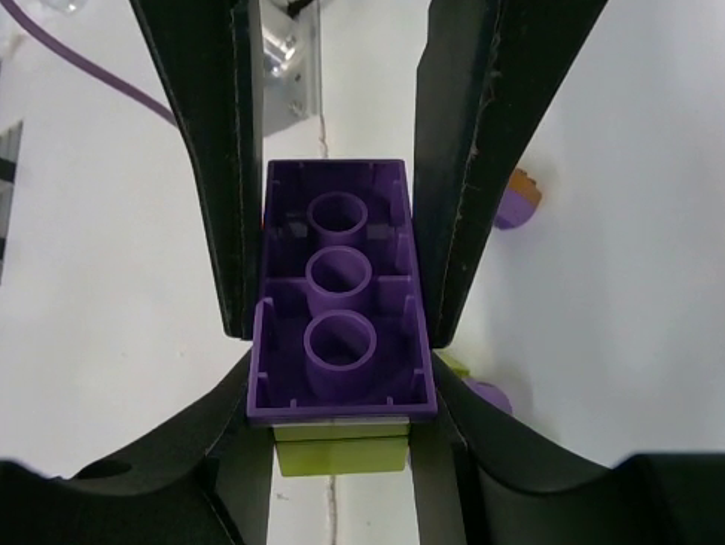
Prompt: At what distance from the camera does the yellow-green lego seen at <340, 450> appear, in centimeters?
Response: 12.9 centimeters

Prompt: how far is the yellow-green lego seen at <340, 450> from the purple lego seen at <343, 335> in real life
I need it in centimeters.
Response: 3.2 centimeters

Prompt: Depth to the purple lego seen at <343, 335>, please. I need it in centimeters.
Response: 11.2 centimeters

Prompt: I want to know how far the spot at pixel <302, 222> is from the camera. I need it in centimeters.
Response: 12.9 centimeters

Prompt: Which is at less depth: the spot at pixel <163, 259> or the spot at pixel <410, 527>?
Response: The spot at pixel <410, 527>

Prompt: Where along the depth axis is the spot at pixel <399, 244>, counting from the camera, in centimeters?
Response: 12.5 centimeters

